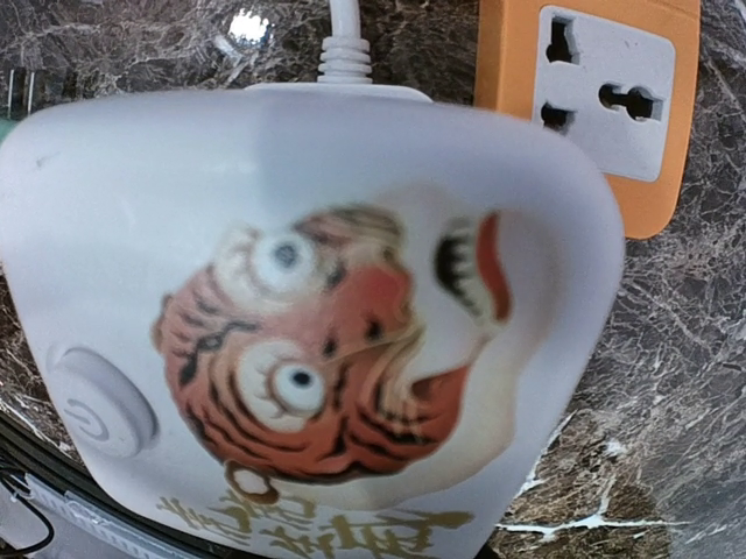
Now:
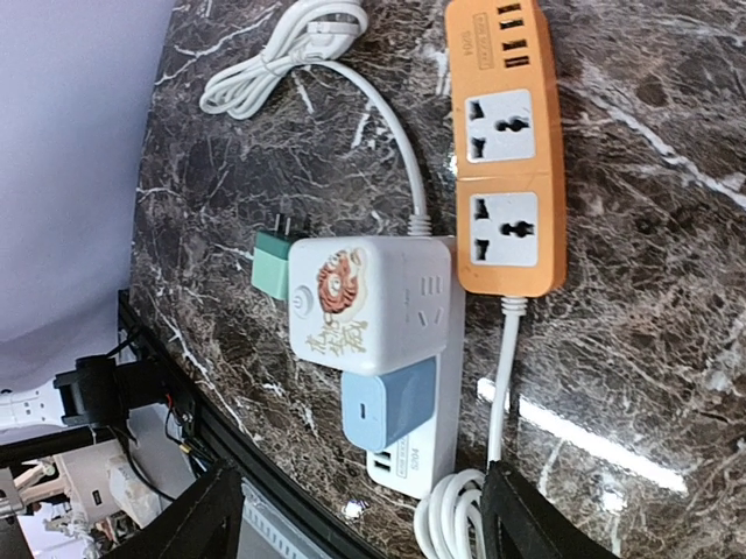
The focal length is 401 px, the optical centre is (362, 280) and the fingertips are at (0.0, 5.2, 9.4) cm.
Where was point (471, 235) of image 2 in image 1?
[535, 93]
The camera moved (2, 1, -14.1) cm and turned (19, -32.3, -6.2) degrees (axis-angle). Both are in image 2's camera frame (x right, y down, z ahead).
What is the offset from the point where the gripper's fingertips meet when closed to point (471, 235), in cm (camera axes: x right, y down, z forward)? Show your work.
In image 1: (535, 93)
Lens distortion: large, but it has little effect on this depth
Without the rotation = (535, 93) rotated by (-19, 32.3, 6.2) degrees = (918, 224)
Disparity in x = 918 - 471 = 447 px
Pixels from centre = 918 - 362 = 556 px
Depth = (focal length · move right - pixels from centre · move ahead) / disparity = (401 · 2 - 556 · (-14.1)) / 447 = (802 - (-7839.6)) / 447 = 8641.6 / 447 = 19.3 cm
Right of the camera ≈ 5.4 cm
Down from the camera ≈ -2.2 cm
From the fingertips = (right, down, depth) - fingertips = (5.4, -2.2, 19.3) - (0.0, 5.2, 9.4) = (5.4, -7.4, 9.9) cm
Between the fingers? no
